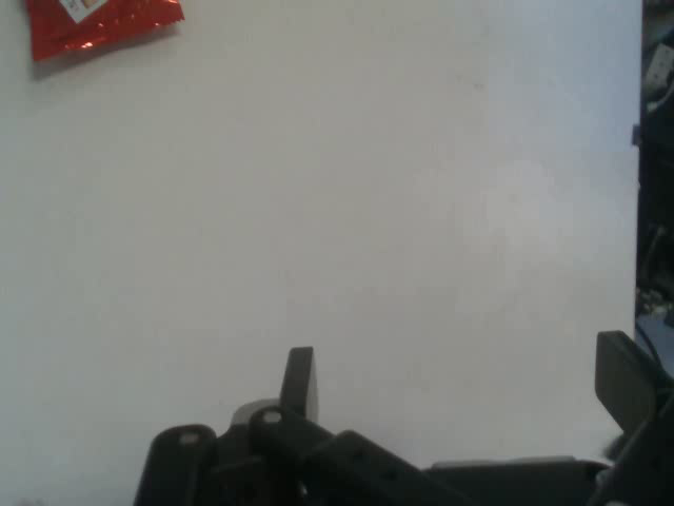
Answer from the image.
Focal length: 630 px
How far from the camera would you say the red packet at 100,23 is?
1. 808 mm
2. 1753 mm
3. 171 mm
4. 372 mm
4.
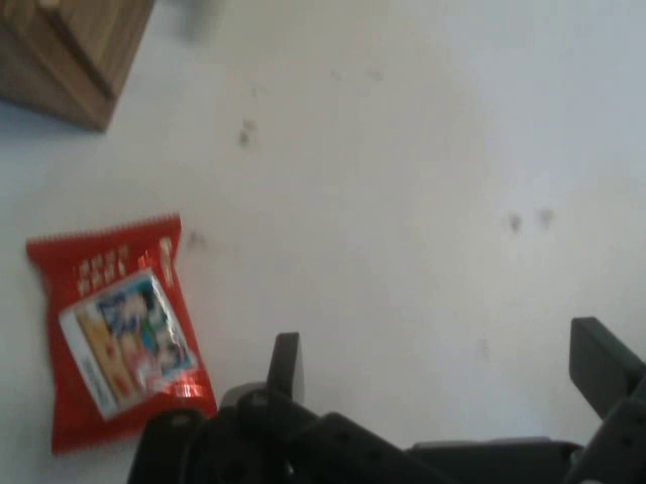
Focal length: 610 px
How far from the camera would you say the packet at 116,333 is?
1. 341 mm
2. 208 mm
1.
